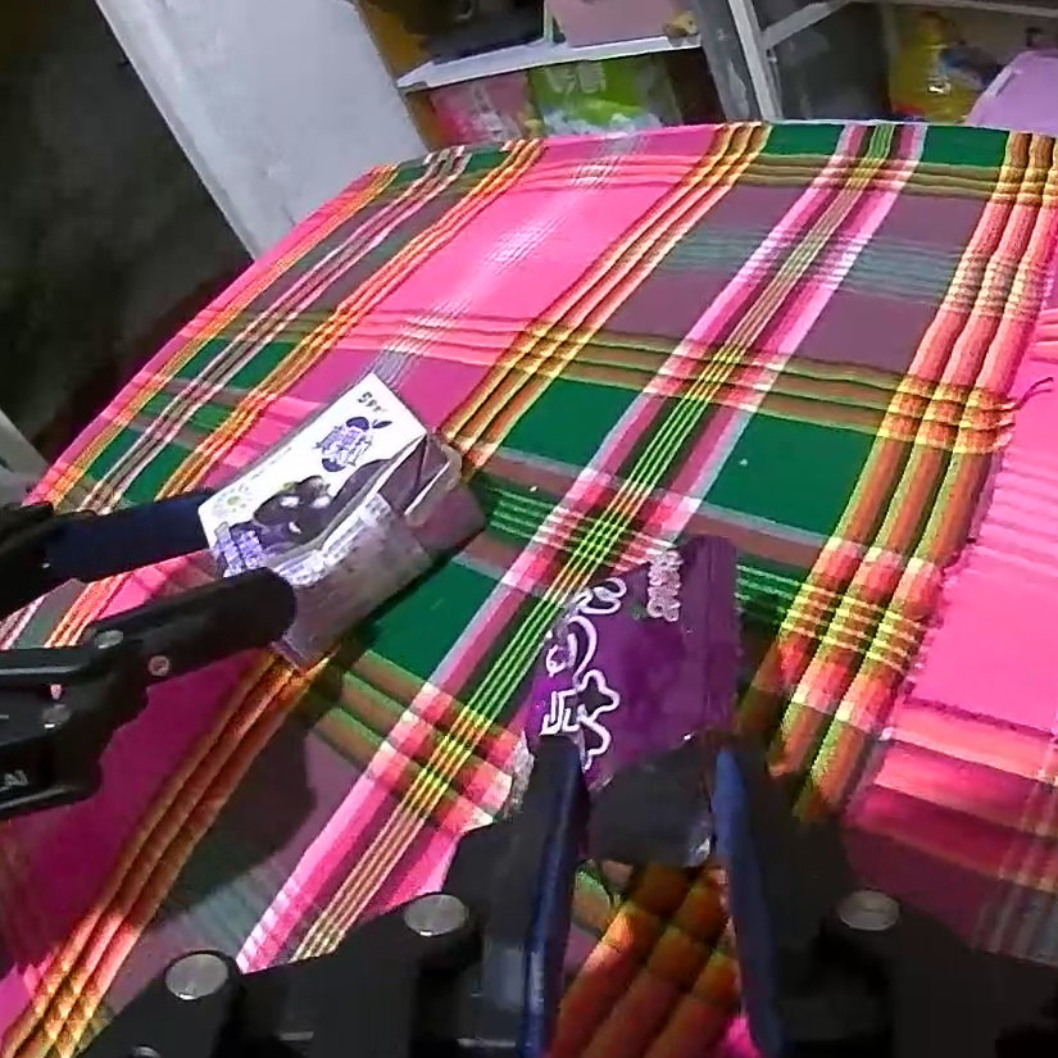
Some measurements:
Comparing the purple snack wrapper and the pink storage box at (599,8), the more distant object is the pink storage box.
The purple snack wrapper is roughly 3.0 cm across.
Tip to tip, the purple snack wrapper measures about 4.7 cm.
